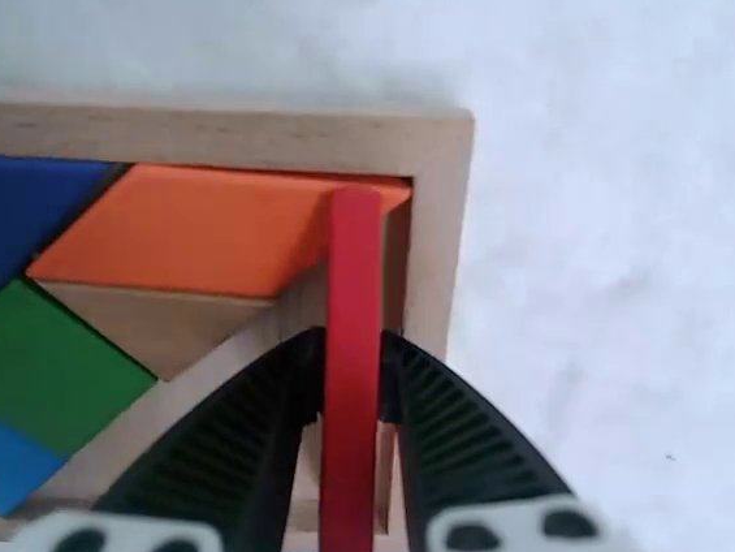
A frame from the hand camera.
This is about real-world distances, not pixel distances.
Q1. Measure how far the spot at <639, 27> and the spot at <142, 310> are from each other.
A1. 0.109 meters

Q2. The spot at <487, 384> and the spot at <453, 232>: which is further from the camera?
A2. the spot at <487, 384>

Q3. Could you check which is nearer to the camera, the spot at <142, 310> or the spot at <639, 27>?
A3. the spot at <639, 27>

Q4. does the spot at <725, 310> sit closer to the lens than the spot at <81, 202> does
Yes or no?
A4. no

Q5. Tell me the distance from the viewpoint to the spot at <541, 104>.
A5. 0.109 meters

